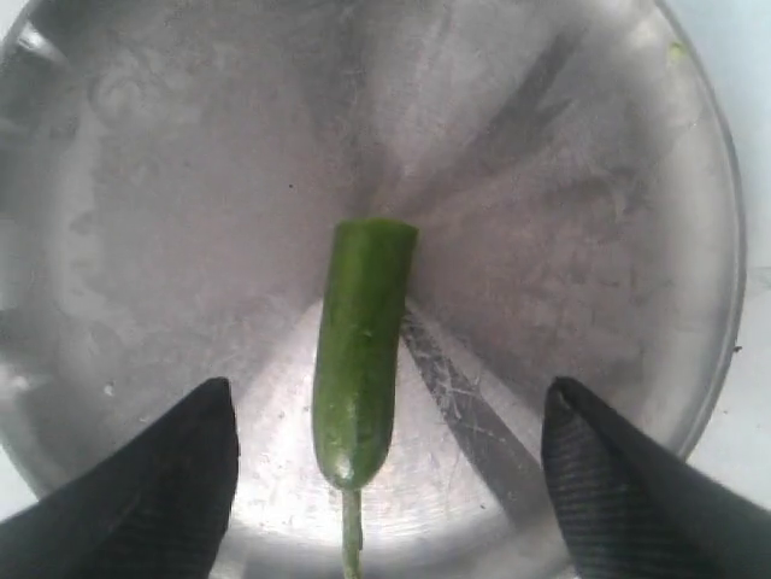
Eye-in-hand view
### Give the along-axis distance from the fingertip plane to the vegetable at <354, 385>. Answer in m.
Approximately 0.055 m.

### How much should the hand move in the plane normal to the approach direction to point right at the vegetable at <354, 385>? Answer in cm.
You'd move 1.0 cm to the left and 2.6 cm down.

